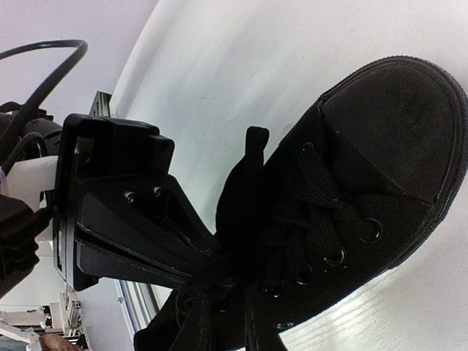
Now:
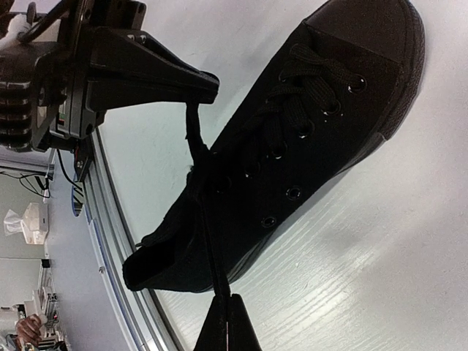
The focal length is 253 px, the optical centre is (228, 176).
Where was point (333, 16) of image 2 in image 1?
[358, 110]
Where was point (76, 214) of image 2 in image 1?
hidden
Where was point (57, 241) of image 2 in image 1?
hidden
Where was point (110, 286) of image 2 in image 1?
[129, 317]
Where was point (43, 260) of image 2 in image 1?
hidden
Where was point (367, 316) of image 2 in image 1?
out of view
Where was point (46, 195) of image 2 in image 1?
hidden
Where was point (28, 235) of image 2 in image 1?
hidden
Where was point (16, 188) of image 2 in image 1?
hidden
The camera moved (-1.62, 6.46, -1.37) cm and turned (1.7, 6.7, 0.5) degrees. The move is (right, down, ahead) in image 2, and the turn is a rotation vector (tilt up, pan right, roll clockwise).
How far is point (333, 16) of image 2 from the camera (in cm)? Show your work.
Match in image 1: (358, 110)
Lens distortion: too large to triangulate
Estimated depth ≈ 11.4 cm
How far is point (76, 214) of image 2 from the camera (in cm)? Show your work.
Match in image 1: hidden, so can't triangulate
Estimated depth ≈ 42.2 cm
